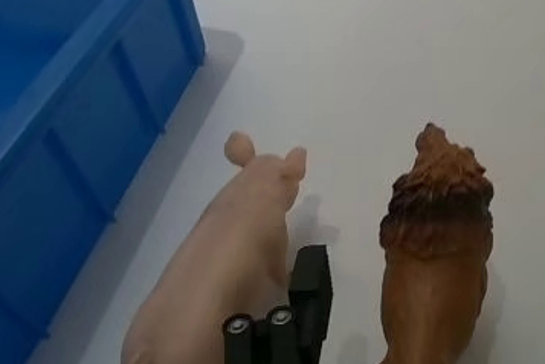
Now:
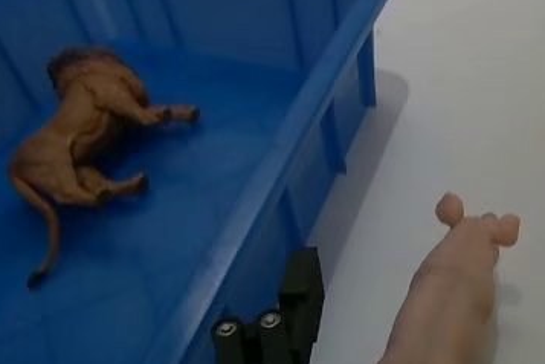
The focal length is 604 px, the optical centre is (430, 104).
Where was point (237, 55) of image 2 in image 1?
[56, 24]
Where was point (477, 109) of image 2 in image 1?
[313, 59]
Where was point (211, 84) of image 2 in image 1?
[27, 56]
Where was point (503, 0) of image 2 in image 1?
out of view
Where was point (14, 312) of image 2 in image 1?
out of view
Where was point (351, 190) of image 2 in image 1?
[173, 149]
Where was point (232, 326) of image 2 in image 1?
on the gripper
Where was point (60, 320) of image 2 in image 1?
out of view
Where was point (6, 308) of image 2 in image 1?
out of view
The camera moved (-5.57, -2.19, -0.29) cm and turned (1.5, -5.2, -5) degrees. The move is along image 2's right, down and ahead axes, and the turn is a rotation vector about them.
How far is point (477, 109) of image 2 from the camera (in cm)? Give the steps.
In image 1: (313, 59)
Lens distortion: small
With the camera's turn undone = (313, 59) rotated by (-1.5, 5.2, 5) degrees = (373, 68)
Parallax in x = 373 - 477 = -104 px
Pixels from centre = 373 - 430 = -57 px
Depth = (focal length * move right - pixels from centre * move ahead) / parallax = (604 * (-5.57) - (-57) * (-0.29)) / (-104) = (-3364.28 - 16.53) / (-104) = -3380.81 / (-104) = 32.5 cm
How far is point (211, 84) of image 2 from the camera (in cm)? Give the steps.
In image 1: (27, 56)
Lens distortion: small
With the camera's turn undone = (27, 56) rotated by (-1.5, 5.2, 5) degrees = (107, 43)
Parallax in x = 107 - 211 = -104 px
Pixels from centre = 107 - 430 = -323 px
Depth = (focal length * move right - pixels from centre * move ahead) / parallax = (604 * (-5.57) - (-323) * (-0.29)) / (-104) = (-3364.28 - 93.67) / (-104) = -3457.95 / (-104) = 33.2 cm
